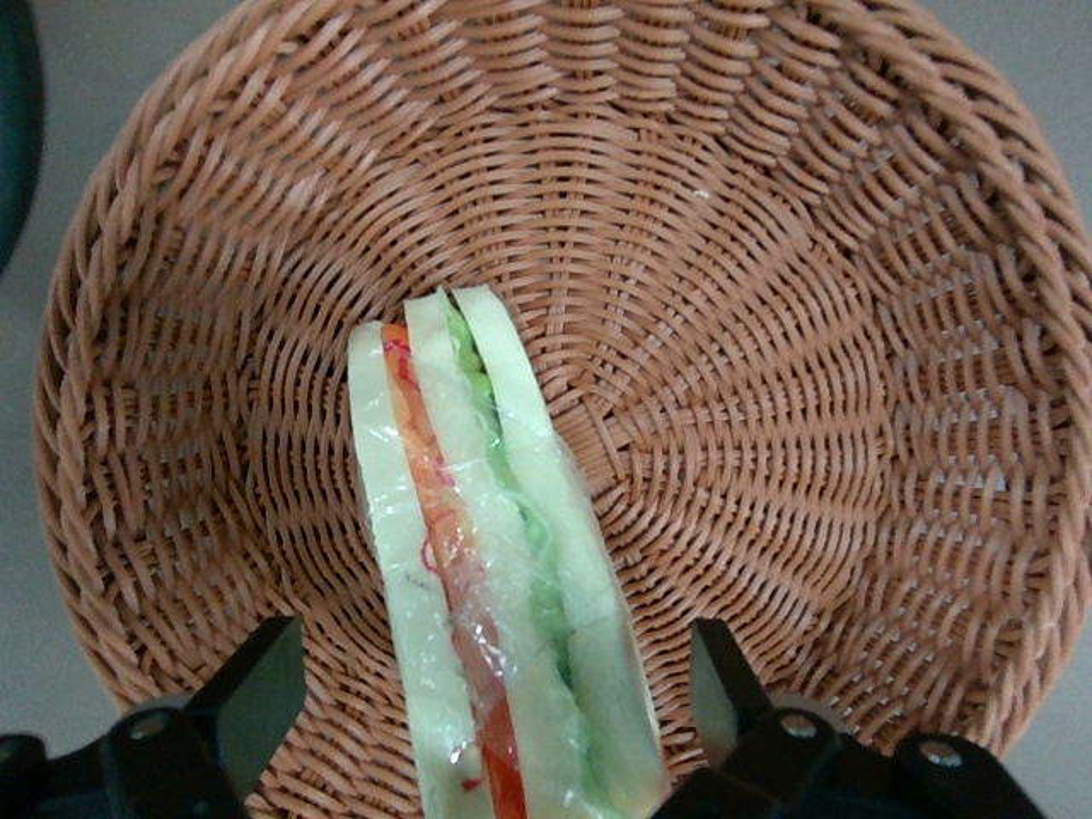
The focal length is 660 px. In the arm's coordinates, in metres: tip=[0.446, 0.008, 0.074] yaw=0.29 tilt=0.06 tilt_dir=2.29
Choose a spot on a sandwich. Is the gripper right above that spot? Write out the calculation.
Sandwich: pixel (495, 589)
Going straight down, the gripper lands at: (501, 630)
Gap right in the image ≈ 0.000 m
Gap up in the image ≈ 0.019 m
Image right, in the arm's axes = (cos(yaw), sin(yaw)) = (cos(0.29), sin(0.29)) = (0.958, 0.286)
Image up, in the arm's axes = (-sin(yaw), cos(yaw)) = (-0.286, 0.958)
Move = gap right × image right + gap up × image up = 0.000 × (0.958, 0.286) + 0.019 × (-0.286, 0.958) = (-0.005, 0.018) m
New position = tip + move = (0.446, 0.008) + (-0.005, 0.018) = (0.441, 0.026) m
Distance to move = √((-0.005)² + 0.018²) = 0.019 m
Lined up (within 0.02 m)? 0.019 < 0.02, so yes
